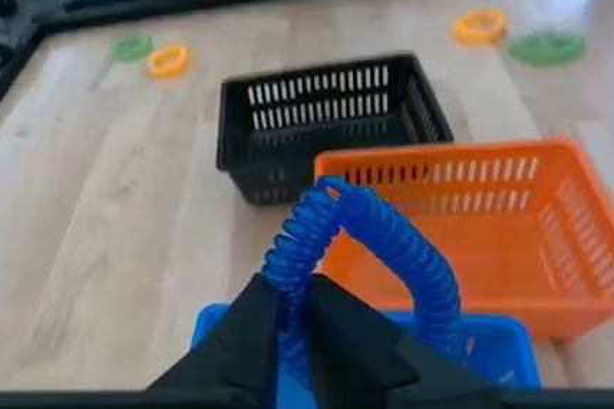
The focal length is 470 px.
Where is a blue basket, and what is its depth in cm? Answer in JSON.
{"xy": [501, 355], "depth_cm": 21.5}
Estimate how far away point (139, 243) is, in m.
0.358
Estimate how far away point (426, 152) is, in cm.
29.0
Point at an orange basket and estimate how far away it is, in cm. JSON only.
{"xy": [504, 201], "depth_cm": 30.6}
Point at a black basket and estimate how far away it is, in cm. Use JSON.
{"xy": [360, 104], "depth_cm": 39.4}
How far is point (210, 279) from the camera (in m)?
0.323
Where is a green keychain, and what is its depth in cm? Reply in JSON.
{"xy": [542, 48], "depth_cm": 41.8}
